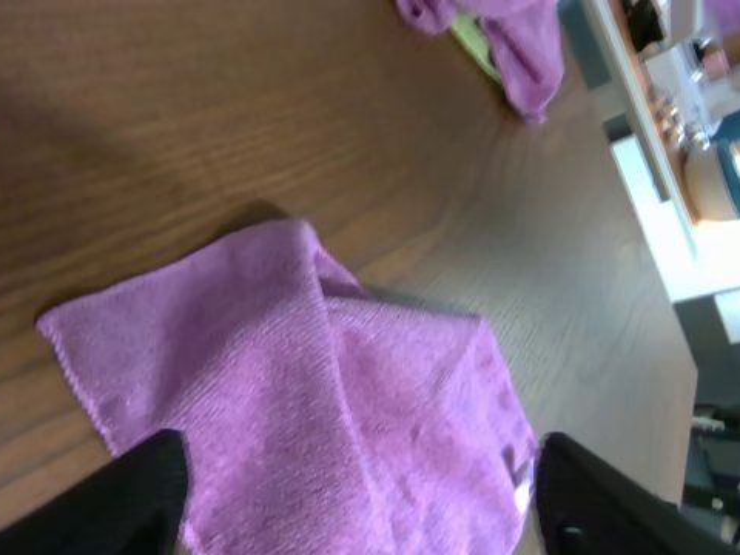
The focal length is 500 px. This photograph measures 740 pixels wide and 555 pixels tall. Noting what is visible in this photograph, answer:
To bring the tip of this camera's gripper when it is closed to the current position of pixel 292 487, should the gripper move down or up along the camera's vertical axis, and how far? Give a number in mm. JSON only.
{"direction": "down", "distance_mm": 42}

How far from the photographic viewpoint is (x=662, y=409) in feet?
2.100

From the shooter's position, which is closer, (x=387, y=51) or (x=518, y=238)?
(x=387, y=51)

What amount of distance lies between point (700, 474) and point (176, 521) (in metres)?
2.244

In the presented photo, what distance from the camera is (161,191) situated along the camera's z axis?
208 mm

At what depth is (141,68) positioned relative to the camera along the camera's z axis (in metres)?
0.214

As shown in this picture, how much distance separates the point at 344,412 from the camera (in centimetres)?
18.4

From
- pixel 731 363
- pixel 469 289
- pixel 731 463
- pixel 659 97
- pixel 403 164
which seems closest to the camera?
pixel 403 164

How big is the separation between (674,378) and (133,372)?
75.4 centimetres

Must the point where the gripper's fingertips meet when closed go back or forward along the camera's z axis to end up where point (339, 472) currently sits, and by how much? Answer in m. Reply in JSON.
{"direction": "forward", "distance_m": 0.087}

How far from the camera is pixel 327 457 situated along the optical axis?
0.181 metres

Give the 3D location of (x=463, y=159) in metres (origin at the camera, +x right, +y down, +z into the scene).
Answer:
(0.075, -0.095, 0.406)

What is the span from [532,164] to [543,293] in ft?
0.459

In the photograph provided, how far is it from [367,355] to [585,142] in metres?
0.553

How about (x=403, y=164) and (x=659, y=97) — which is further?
(x=659, y=97)

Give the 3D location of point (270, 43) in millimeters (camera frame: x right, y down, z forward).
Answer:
(-55, -130, 276)

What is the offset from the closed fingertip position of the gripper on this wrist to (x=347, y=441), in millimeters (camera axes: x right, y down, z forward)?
(-5, 26, 88)

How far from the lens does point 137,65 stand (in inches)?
8.41

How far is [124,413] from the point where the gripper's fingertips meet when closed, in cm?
10.6

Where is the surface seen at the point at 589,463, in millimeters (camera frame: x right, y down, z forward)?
(34, 29, 79)

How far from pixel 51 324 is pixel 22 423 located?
1.27 inches

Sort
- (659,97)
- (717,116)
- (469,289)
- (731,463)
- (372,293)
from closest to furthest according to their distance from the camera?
(372,293) → (469,289) → (659,97) → (717,116) → (731,463)

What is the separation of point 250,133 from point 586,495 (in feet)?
0.739

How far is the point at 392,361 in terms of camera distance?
24.1 centimetres

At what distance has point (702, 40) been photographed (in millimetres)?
1509

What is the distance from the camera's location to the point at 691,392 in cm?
75.9

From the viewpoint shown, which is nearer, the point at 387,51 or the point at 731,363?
the point at 387,51
